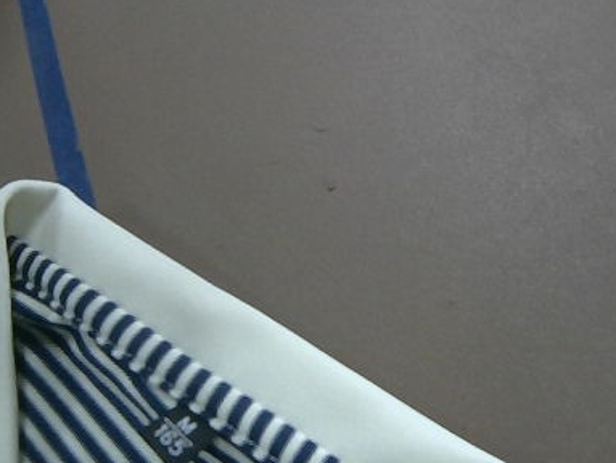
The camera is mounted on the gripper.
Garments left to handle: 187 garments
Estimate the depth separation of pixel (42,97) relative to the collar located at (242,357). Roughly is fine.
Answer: about 7 cm
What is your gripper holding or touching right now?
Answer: No gripper is visible, so I can't tell.
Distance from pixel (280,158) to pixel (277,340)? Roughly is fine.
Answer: about 6 cm
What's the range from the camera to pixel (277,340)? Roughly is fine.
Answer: about 19 cm
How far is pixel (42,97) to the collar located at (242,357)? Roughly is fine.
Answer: about 13 cm
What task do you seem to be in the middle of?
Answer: It isn't clear from this view, but it may involve handling a striped garment.
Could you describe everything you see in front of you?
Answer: I see a plain grey-brown surface with a few small dark marks and a strip of blue tape at the upper left. In the lower left there is a pale, smooth folded edge around navy and white striped fabric, which has a dark size label on it.
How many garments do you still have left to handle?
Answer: I have 187 garments left to handle.
